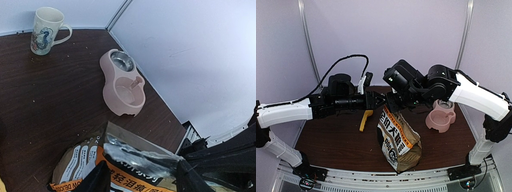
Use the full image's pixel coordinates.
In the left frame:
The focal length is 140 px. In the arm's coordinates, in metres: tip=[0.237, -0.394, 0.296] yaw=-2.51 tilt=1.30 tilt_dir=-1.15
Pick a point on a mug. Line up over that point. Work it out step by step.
Mug: pixel (45, 30)
Spot straight below the gripper: (143, 167)
Offset right in the picture ≈ -0.226 m
Offset up in the picture ≈ 0.321 m
Picture right, in the arm's axes = (cos(yaw), sin(yaw)) = (cos(-2.51), sin(-2.51)) = (-0.807, -0.590)
Picture up, in the arm's axes = (-sin(yaw), cos(yaw)) = (0.590, -0.807)
Move = offset right × picture right + offset up × picture up = -0.226 × (-0.807, -0.590) + 0.321 × (0.590, -0.807) = (0.372, -0.126) m
Target = tip + move = (0.237, -0.394) + (0.372, -0.126) = (0.609, -0.520) m
Length of the move = √(0.372² + (-0.126)²) = 0.393 m
Lined up already (within 0.02 m)? 0.393 ≥ 0.02, so no
